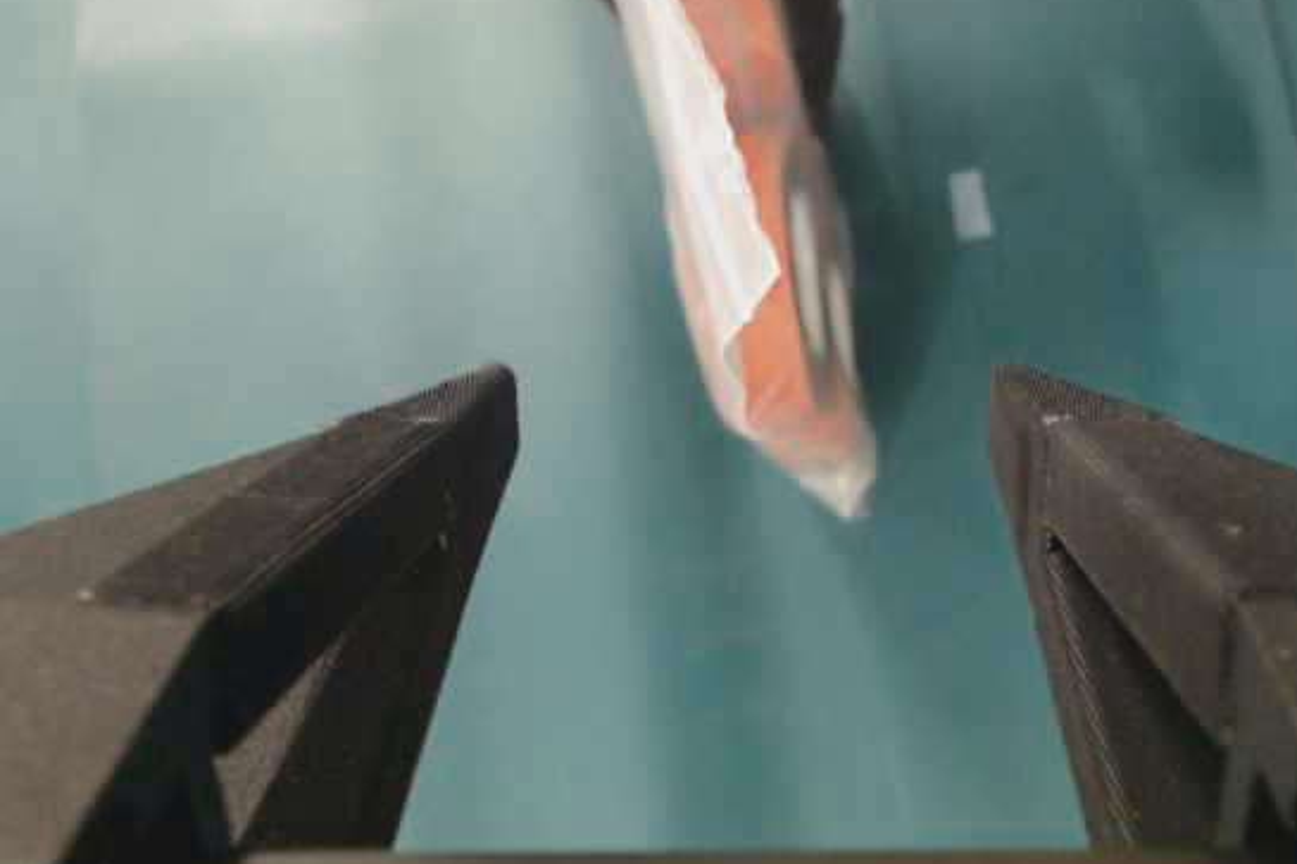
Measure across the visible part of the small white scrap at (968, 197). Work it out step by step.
True size ≈ 1.8 cm
Edge pixels: (963, 172), (976, 238)
Apparent size = √((976 − 963)² + (238 − 172)²) = 67 px
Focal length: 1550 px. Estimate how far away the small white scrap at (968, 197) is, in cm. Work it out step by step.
Depth = focal length × true size / apparent size = 1550 × 1.8 / 67 = 41.6 cm
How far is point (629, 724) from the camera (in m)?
0.39
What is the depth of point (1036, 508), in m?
0.14
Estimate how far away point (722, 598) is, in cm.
39.1
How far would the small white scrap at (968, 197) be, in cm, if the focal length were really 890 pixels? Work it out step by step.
Depth = focal length × true size / apparent size = 890 × 1.8 / 67 = 23.9 cm
